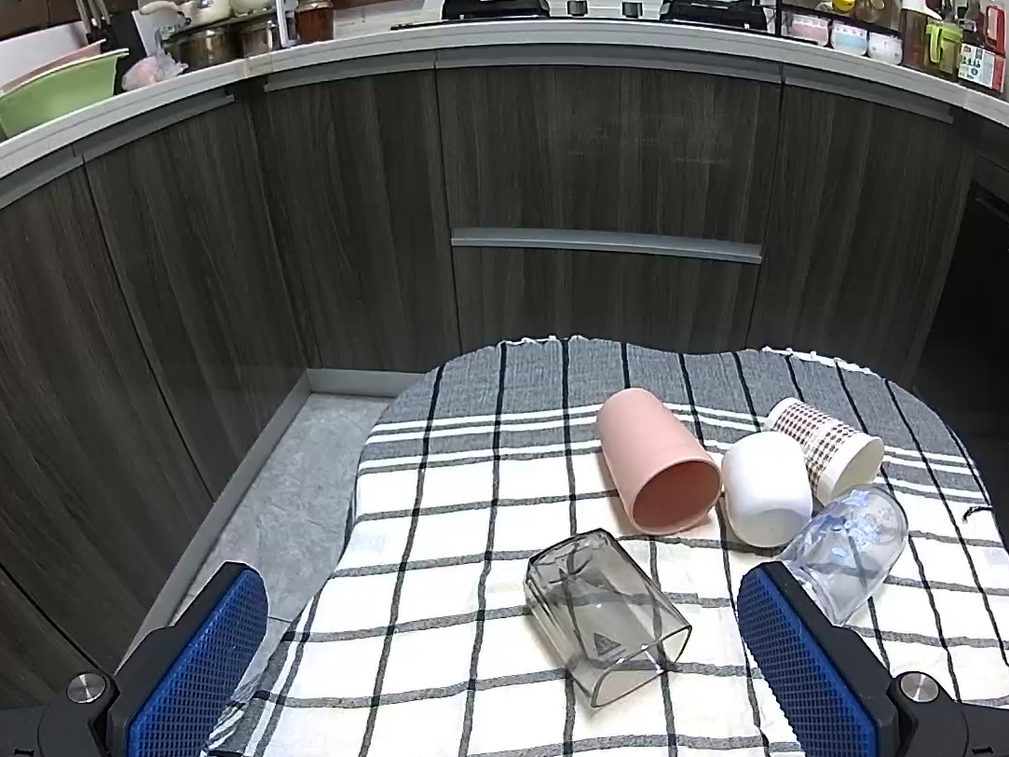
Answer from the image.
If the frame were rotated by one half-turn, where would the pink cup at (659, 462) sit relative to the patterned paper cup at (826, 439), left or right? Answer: right
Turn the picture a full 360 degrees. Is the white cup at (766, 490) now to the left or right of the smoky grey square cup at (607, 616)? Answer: right
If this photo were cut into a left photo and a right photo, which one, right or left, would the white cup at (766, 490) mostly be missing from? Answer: left
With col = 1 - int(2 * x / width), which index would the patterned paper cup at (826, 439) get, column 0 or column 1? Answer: column 0
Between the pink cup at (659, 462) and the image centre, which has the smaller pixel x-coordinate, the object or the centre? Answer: the centre
